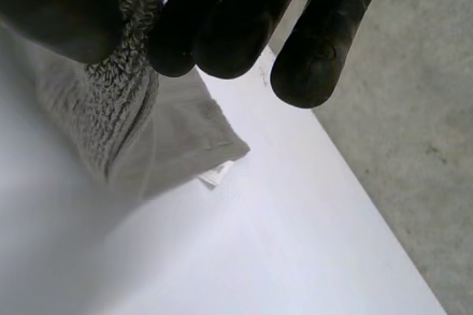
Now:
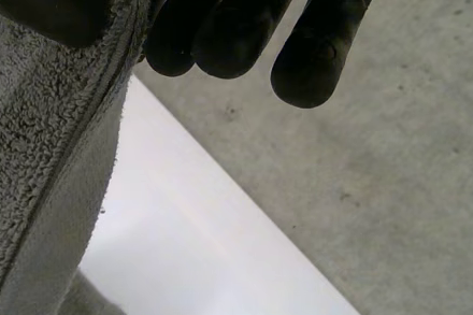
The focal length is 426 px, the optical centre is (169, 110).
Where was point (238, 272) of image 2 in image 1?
[305, 200]
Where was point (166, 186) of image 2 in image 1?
[247, 103]
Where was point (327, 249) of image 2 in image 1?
[397, 200]
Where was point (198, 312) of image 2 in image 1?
[264, 226]
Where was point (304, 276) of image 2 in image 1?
[368, 220]
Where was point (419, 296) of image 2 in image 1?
out of view
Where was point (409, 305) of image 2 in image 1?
out of view
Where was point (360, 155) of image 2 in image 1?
[463, 110]
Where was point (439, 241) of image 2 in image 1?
out of view
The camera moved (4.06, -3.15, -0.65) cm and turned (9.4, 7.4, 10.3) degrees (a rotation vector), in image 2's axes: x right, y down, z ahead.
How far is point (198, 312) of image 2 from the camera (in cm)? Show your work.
Match in image 1: (264, 226)
Lens distortion: small
Without the rotation = (264, 226) rotated by (-9.4, -7.4, -10.3) degrees = (238, 286)
Disparity in x = 238 - 198 = 40 px
Pixels from centre = 238 - 169 = 69 px
Depth = (focal length * move right - pixels from centre * move ahead) / disparity = (426 * 4.06 - 69 * (-0.65)) / 40 = (1729.56 - (-44.85)) / 40 = 1774.41 / 40 = 44.4 cm
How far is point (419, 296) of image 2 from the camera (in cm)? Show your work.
Match in image 1: out of view, so can't triangulate
Depth ~ 55.6 cm
